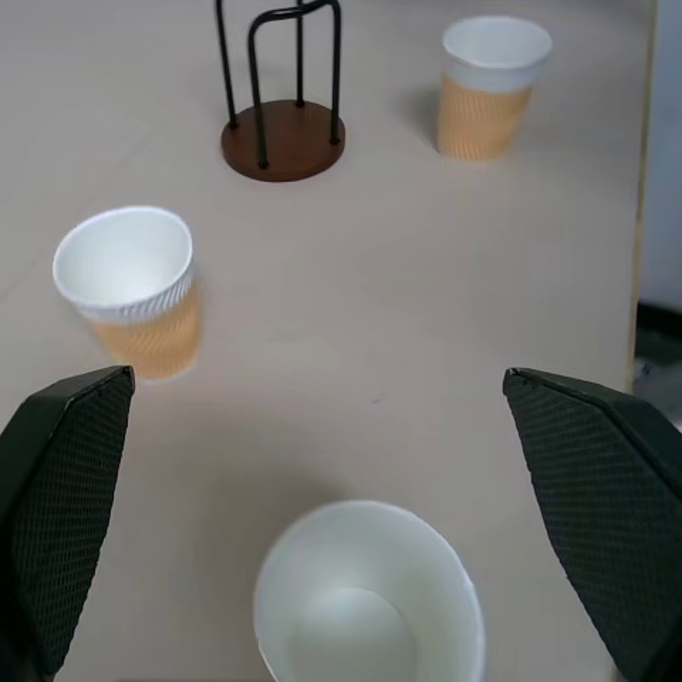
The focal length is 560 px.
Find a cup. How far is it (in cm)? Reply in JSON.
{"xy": [124, 263], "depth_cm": 33.0}
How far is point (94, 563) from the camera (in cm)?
8.2
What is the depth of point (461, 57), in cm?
37.3
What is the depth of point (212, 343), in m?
0.36
